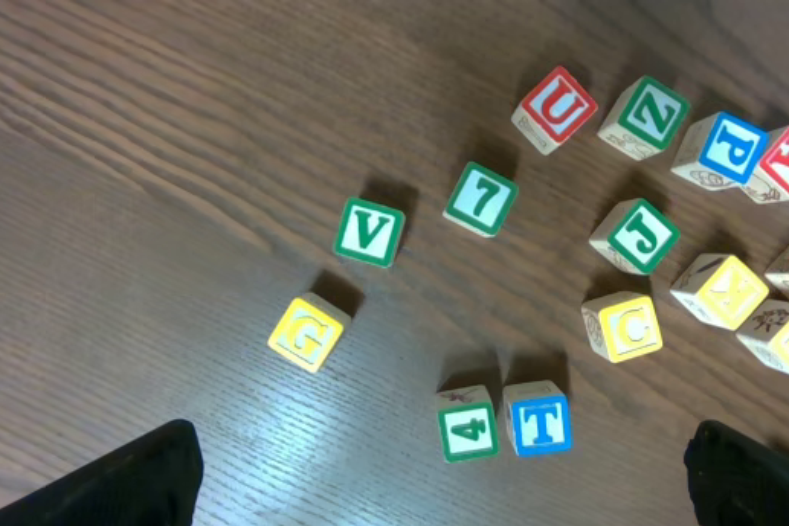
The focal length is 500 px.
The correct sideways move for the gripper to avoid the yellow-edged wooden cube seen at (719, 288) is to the left.
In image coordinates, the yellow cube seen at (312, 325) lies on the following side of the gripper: left.
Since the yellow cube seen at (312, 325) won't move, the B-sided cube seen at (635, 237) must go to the left in the image to meet it.
